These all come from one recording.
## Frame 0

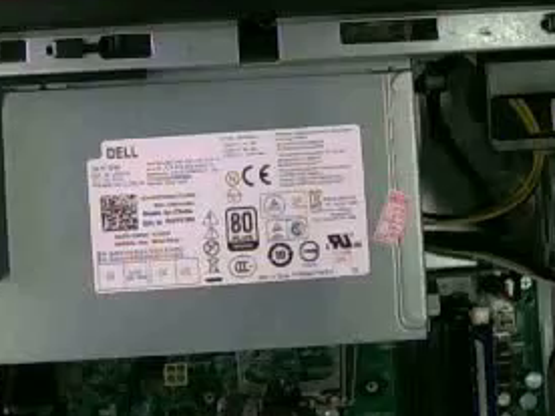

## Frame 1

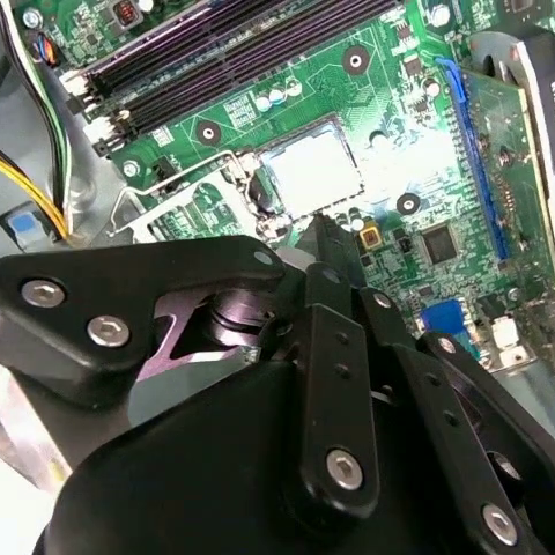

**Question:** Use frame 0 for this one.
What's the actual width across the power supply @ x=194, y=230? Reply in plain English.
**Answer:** Somewhere near 3.0 inches.

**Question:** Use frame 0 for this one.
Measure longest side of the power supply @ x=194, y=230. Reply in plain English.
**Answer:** close to 4.5 inches

